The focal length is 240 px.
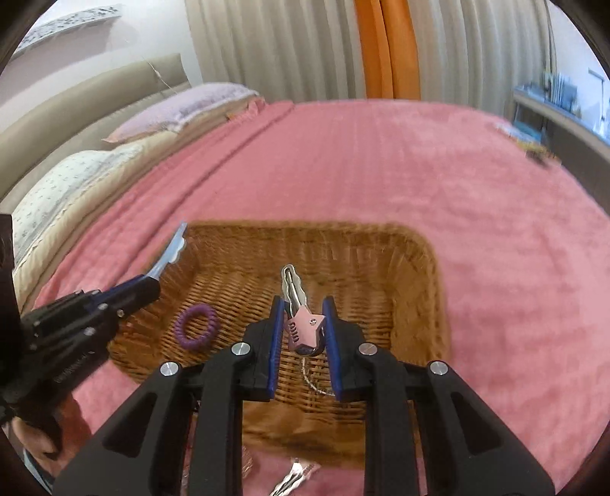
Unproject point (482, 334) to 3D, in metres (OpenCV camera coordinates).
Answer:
(0.165, 0.080, 0.161)

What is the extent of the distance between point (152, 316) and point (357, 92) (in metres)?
1.82

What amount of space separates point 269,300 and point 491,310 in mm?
228

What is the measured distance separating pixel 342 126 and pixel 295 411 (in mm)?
715

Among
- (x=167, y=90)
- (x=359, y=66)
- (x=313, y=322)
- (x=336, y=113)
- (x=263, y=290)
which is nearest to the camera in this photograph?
(x=313, y=322)

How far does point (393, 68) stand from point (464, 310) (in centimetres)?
176.8

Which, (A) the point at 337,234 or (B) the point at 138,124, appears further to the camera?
(B) the point at 138,124

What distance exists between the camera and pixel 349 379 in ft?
0.23

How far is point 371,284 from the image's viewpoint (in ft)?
0.72

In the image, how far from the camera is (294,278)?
137mm

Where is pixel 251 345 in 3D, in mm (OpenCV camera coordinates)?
(-19, 36, 81)

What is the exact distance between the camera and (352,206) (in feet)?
1.08

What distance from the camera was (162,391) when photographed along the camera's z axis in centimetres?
5.3

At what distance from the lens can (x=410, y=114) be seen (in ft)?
2.37

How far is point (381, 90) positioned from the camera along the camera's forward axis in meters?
1.39

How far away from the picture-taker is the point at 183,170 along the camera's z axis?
564mm

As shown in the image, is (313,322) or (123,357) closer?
(313,322)

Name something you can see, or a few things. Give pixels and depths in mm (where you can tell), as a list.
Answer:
- pink star [303,324]: 111 mm
- purple coiled ring [196,321]
